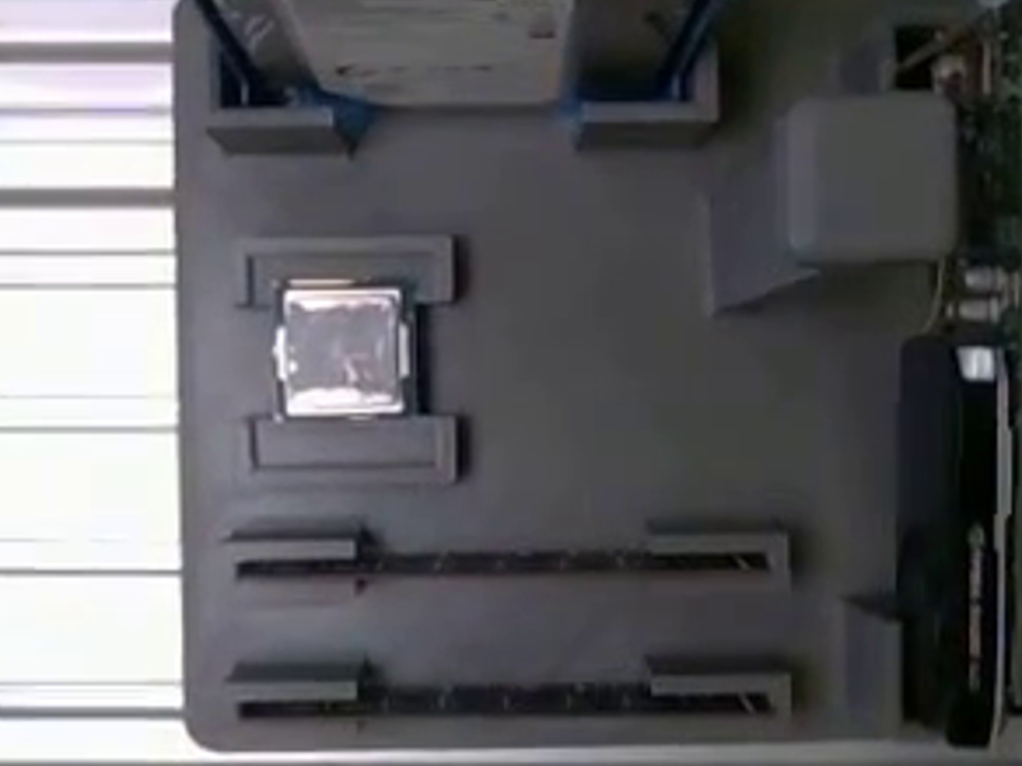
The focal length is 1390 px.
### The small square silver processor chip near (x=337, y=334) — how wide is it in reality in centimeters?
To fit around the small square silver processor chip near (x=337, y=334), the fingers should spread 3.5 centimeters.

